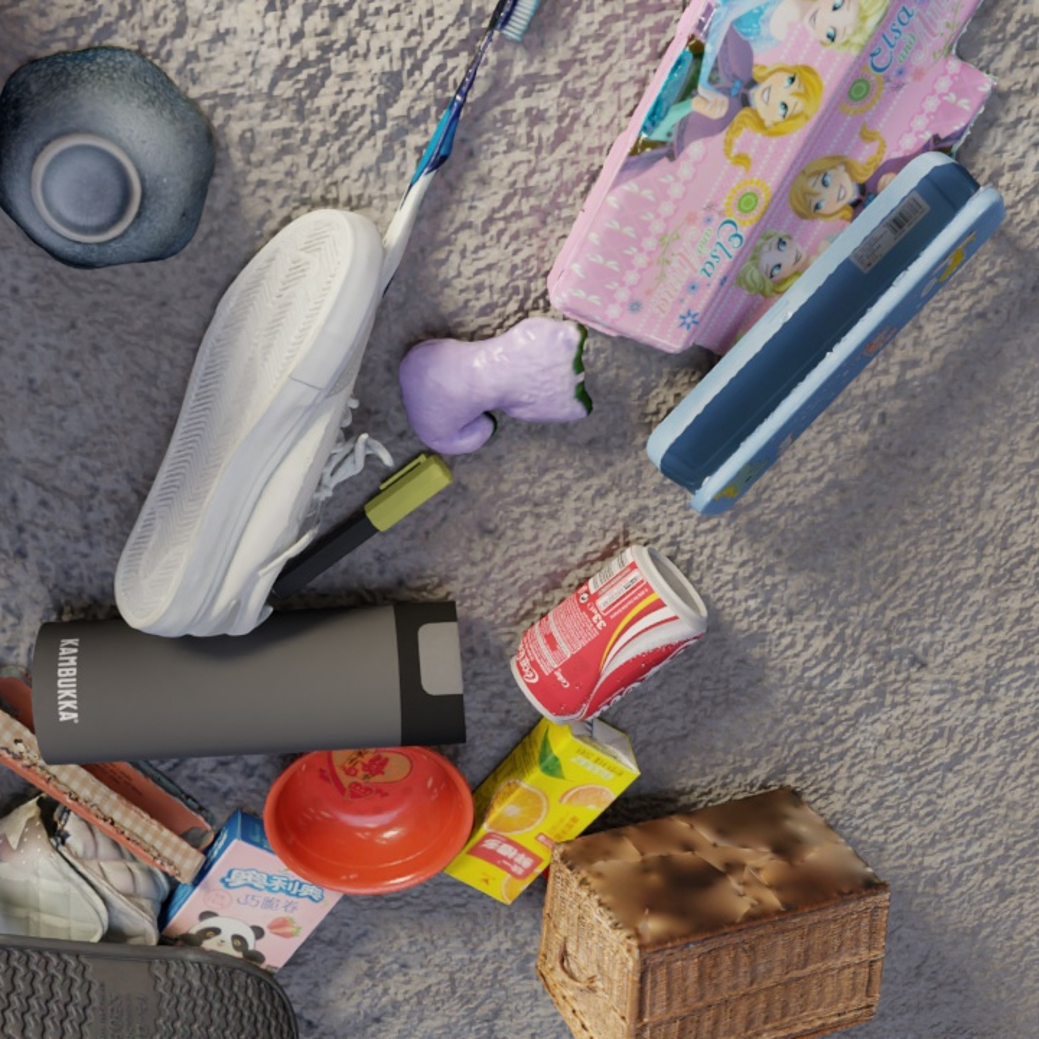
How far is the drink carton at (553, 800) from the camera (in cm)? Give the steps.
Edges: (456, 879), (610, 726)
Actual size ≈ 13.9 cm
Size in pixels = √((610 − 456)² + (879 − 726)²) = 217 px
Focal length ≈ 1320 px
Depth = focal length × actual size / size in pixels = 1320 × 13.9 / 217 = 84.6 cm
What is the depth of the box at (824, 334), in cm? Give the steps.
Edges: (972, 176), (678, 482)
Actual size ≈ 21.4 cm
Size in pixels = √((972 − 678)² + (482 − 176)²) = 424 px
Depth = focal length × actual size / size in pixels = 1320 × 21.4 / 424 = 66.6 cm
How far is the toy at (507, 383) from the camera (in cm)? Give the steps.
Edges: (402, 403), (584, 365)
Actual size ≈ 9.7 cm
Size in pixels = √((584 − 402)² + (403 − 365)²) = 186 px
Depth = focal length × actual size / size in pixels = 1320 × 9.7 / 186 = 68.8 cm
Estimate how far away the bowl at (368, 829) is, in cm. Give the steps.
Edges: (262, 820), (473, 820)
Actual size ≈ 13.3 cm
Size in pixels = 473 − 262 = 211 px
Depth = focal length × actual size / size in pixels = 1320 × 13.3 / 211 = 83.2 cm
